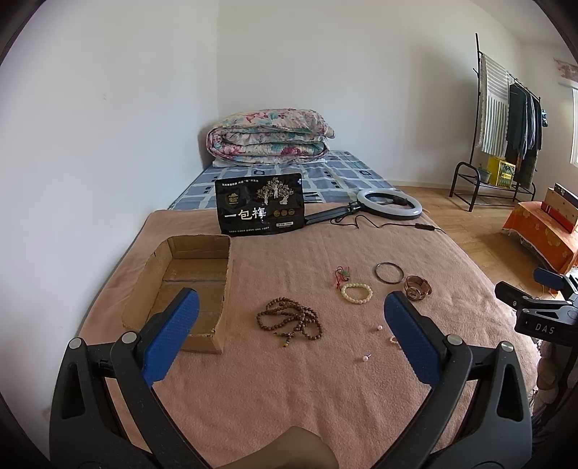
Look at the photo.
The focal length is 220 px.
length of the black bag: 0.23 m
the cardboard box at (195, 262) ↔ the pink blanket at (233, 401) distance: 0.33 m
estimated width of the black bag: 0.16 m
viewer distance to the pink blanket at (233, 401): 0.23 m
